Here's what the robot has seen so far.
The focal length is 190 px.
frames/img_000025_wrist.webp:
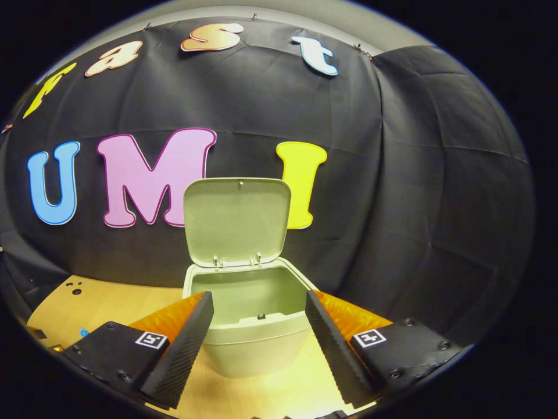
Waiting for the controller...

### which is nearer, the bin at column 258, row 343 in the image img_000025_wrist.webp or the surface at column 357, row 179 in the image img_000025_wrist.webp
The bin at column 258, row 343 in the image img_000025_wrist.webp sits closer.

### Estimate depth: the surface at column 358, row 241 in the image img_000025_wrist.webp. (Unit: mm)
Around 700 millimetres.

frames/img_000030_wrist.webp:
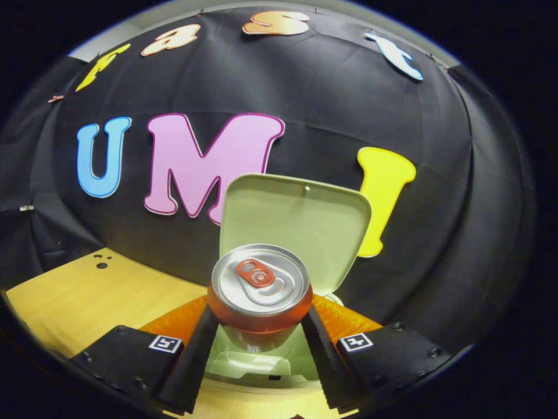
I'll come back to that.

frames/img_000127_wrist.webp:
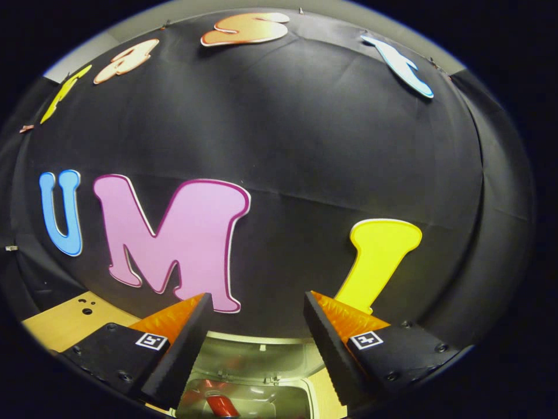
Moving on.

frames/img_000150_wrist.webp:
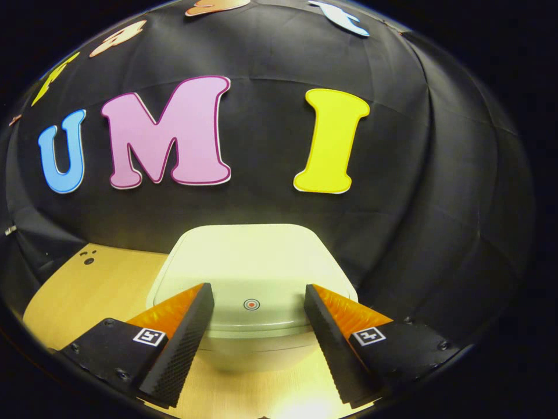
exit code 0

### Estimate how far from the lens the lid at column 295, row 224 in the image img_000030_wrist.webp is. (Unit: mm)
Looks like 225 millimetres.

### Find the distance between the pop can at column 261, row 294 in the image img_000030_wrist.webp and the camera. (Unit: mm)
About 88 millimetres.

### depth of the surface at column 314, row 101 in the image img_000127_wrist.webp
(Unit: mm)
The depth is 238 millimetres.

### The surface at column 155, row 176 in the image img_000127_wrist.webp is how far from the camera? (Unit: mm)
I'd estimate 260 millimetres.

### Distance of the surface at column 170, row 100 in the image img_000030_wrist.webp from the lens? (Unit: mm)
Looks like 338 millimetres.

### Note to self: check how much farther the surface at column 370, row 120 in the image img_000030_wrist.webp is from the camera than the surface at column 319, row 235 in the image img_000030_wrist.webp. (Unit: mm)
106 millimetres.

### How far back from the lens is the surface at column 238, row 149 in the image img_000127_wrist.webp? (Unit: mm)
Approximately 255 millimetres.

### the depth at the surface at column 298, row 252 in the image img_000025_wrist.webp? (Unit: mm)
About 643 millimetres.

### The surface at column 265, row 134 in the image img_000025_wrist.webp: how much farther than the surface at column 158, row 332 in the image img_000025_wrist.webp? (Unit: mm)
404 millimetres, approximately.

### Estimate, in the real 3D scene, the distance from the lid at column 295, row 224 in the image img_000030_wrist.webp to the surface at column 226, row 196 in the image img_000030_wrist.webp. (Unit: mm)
Somewhere around 91 millimetres.

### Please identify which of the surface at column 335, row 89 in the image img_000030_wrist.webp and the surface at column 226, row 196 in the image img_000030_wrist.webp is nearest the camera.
The nearer one is the surface at column 226, row 196 in the image img_000030_wrist.webp.

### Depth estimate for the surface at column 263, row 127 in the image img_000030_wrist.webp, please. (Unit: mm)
359 millimetres, roughly.

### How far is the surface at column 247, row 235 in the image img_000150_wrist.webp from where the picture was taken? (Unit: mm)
Depth: 259 millimetres.

